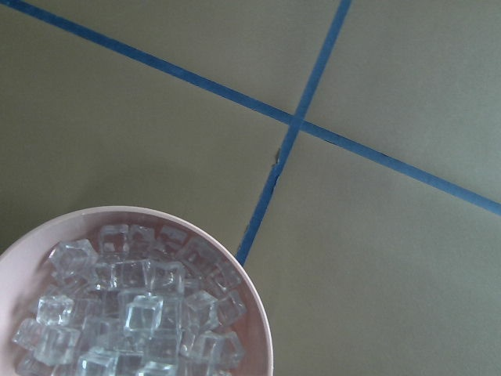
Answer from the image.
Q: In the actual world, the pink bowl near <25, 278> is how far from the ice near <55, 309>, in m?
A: 0.032 m
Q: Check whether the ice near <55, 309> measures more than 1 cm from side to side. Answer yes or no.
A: yes
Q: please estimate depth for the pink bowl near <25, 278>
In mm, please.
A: 269 mm
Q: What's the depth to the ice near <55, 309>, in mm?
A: 267 mm
